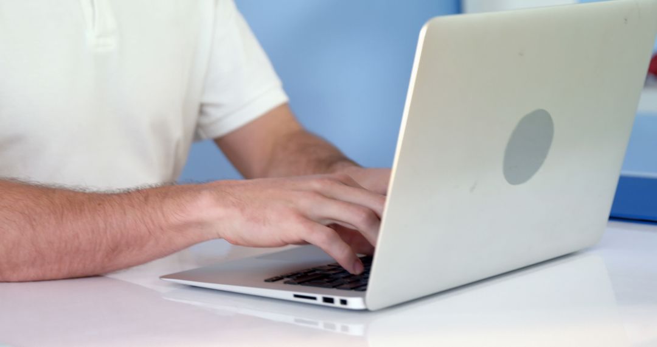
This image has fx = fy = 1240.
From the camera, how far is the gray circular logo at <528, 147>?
About 103 centimeters.

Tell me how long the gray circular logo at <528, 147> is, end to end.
About 7 centimeters.

